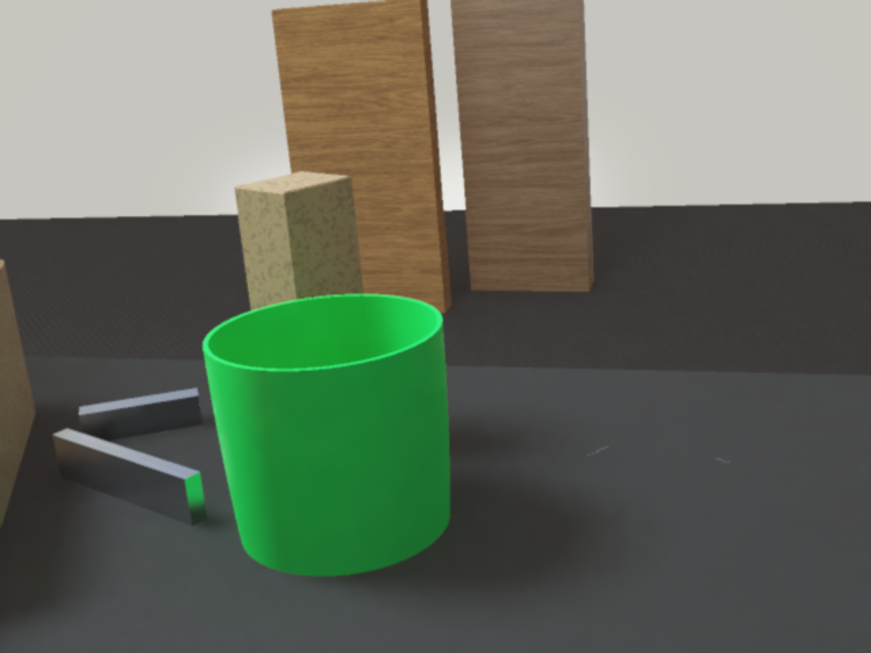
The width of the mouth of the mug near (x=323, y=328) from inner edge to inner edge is 3.8 inches.
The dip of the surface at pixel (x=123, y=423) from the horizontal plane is 90°.
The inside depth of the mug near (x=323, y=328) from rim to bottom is 3.4 inches.
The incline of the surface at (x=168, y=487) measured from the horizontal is 90°.
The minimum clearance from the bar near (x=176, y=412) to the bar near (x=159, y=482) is 1.3 inches.
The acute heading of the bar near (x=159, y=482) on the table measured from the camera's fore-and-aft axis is 50°.
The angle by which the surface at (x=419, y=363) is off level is 90°.
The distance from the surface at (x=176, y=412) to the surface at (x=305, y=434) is 8.0 inches.
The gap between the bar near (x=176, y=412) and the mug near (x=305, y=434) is 2.9 inches.
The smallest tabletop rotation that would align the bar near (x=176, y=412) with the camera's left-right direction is 15°.
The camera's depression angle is 18°.
